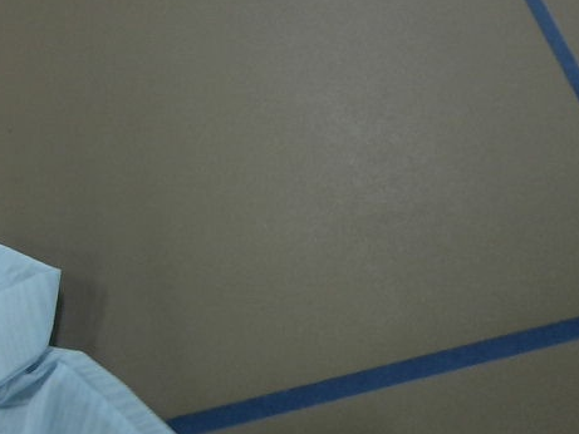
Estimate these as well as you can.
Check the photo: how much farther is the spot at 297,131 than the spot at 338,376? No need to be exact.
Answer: The spot at 297,131 is farther by 0.06 m.
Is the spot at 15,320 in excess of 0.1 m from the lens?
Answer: yes
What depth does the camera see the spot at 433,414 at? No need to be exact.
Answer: The camera is 0.25 m from the spot at 433,414.
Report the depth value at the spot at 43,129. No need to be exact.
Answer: Maybe 0.34 m.
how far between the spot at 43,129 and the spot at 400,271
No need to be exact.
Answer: Just about 0.22 m.
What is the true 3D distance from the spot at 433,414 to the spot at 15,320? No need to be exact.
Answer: Roughly 0.20 m.
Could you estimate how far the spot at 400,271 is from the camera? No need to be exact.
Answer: 0.29 m or so.
